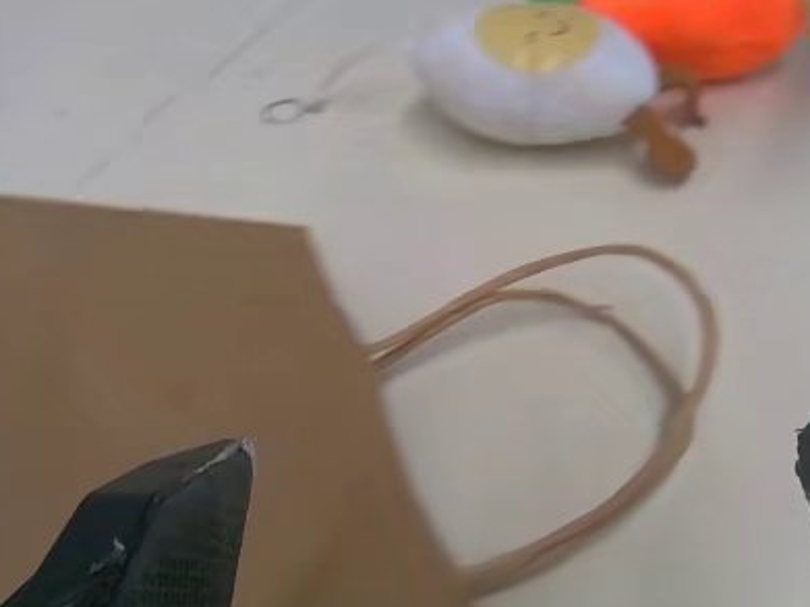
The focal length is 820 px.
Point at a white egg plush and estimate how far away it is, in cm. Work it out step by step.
Pixel: (523, 73)
Endpoints: (417, 74), (657, 74)
Apparent size = 657 - 417 = 240 px
Real size ~ 8.8 cm
Depth = focal length * real size / apparent size = 820 * 8.8 / 240 = 30.1 cm
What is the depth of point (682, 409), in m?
0.226
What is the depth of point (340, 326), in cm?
24.2
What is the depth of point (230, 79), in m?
0.363
